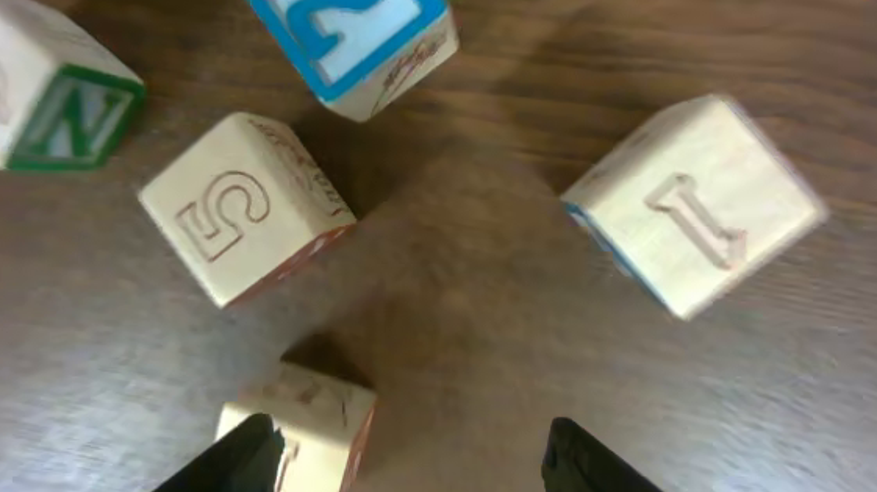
Does reaching the pale cube near <311, 430> mean moving the hand left or right? Answer in JSON.
Answer:
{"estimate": "left"}
